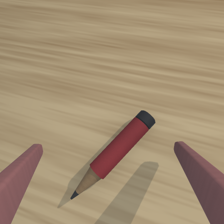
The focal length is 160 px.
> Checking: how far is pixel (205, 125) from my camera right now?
From the viewpoint of this photo, pixel (205, 125) is 13.3 cm away.
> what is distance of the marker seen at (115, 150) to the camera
The scene depth at the marker seen at (115, 150) is 12.0 cm.
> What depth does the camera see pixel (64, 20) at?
Pixel (64, 20) lies at roughly 17.8 cm from the camera.
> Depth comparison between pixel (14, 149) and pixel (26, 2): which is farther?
Between pixel (14, 149) and pixel (26, 2), the one lying at greater depth is pixel (26, 2).
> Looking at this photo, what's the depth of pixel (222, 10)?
Pixel (222, 10) is at a depth of 16.0 cm.
